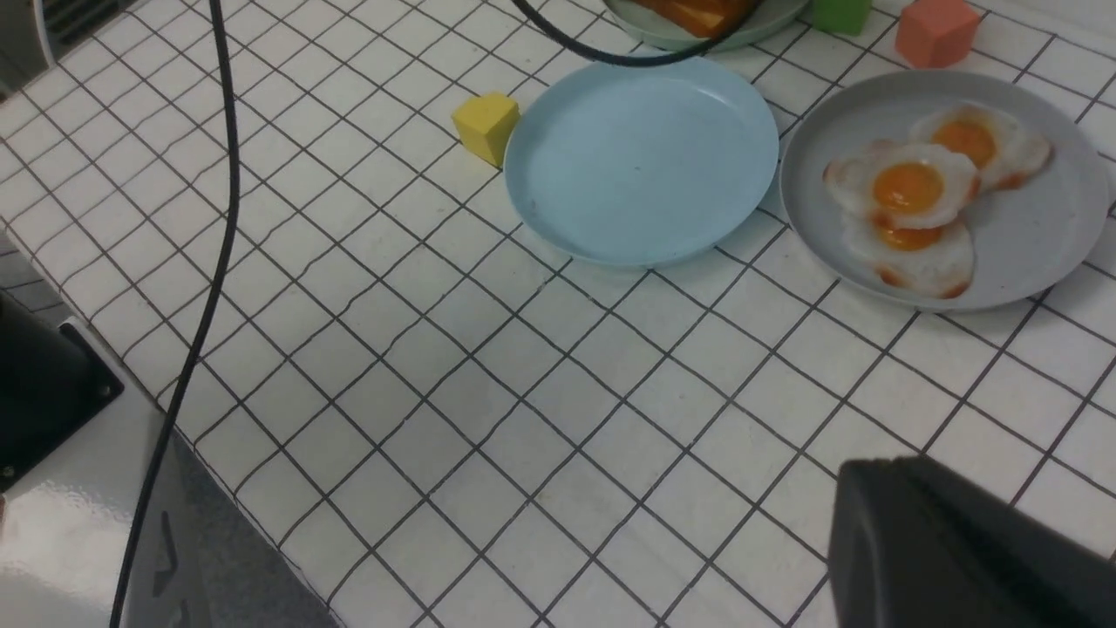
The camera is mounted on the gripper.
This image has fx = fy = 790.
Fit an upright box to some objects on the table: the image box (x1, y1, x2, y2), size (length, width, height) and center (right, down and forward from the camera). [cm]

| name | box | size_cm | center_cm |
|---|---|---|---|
| gray plate | [779, 71, 1109, 311] | [18.1, 17.3, 1.7] | [23.9, -8.3, 49.6] |
| yellow block | [452, 92, 520, 167] | [3.9, 3.8, 3.5] | [-4.9, -13.4, 58.0] |

